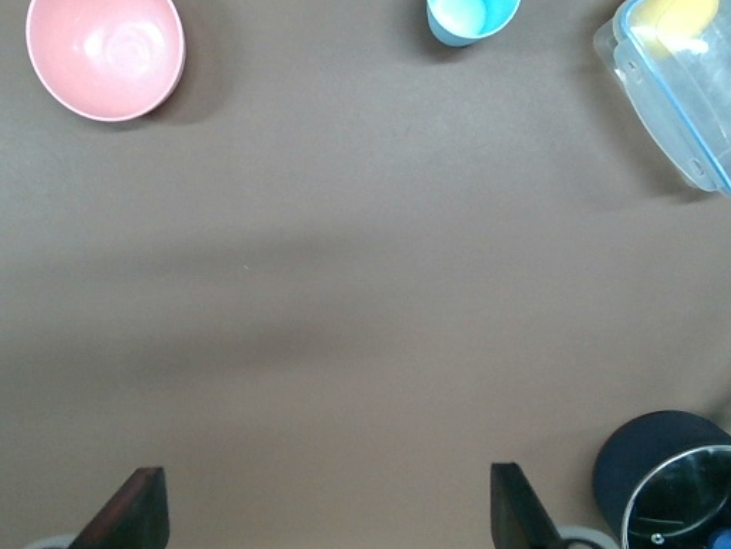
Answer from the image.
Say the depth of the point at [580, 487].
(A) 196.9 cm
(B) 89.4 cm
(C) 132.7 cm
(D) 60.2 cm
(D) 60.2 cm
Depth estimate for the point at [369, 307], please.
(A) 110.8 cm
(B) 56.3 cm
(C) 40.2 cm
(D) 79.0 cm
(B) 56.3 cm
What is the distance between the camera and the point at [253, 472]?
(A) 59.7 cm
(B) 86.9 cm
(A) 59.7 cm
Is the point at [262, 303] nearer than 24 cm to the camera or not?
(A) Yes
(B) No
(B) No
